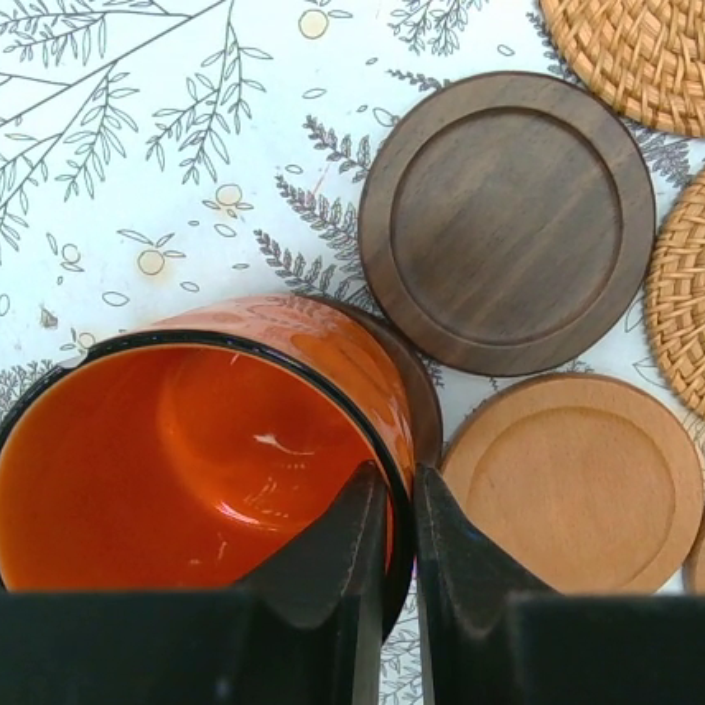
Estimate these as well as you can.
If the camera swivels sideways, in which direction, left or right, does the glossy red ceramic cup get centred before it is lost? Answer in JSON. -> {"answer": "left"}
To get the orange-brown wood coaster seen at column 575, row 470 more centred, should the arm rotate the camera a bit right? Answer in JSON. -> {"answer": "yes"}
